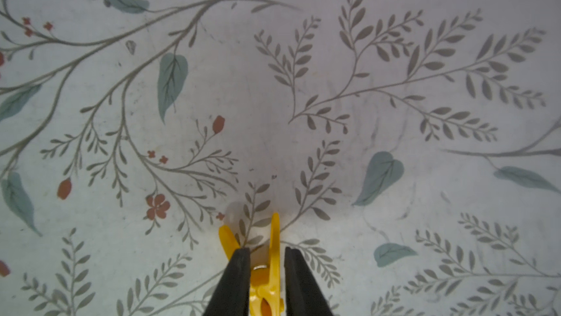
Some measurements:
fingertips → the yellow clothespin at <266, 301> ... 2.4 cm
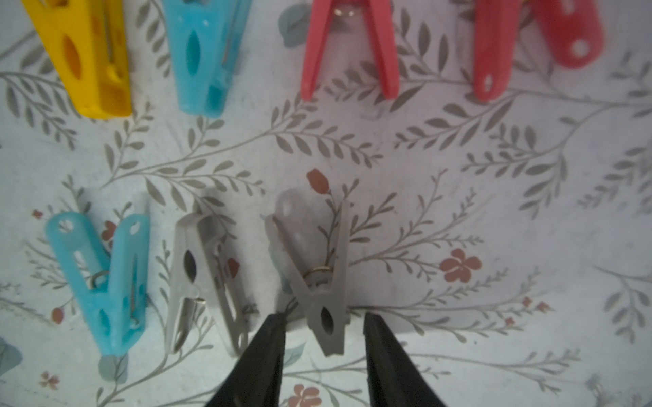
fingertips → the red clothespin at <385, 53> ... 9.6 cm
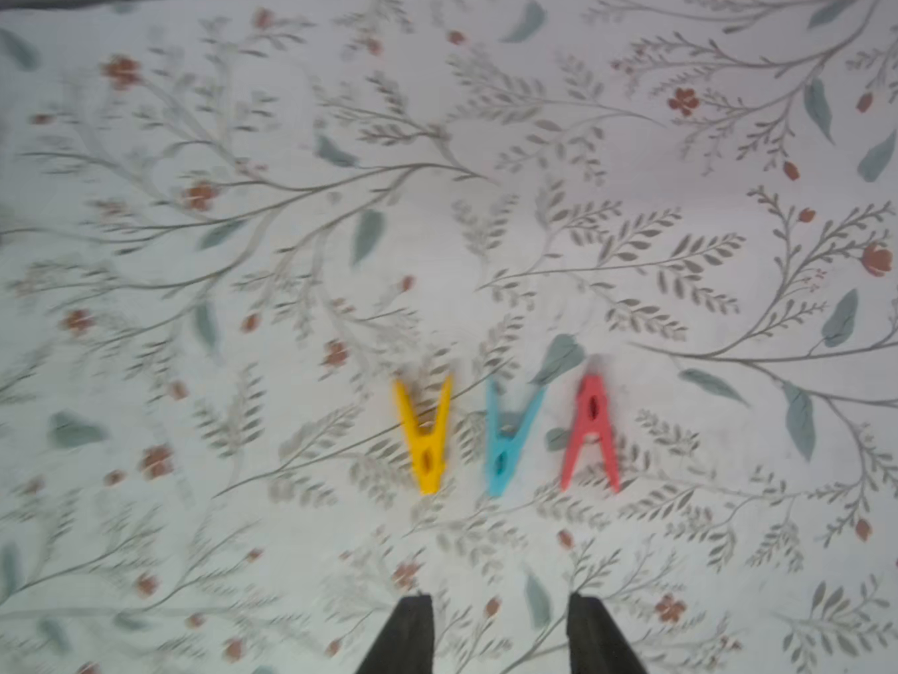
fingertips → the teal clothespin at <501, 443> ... 12.9 cm
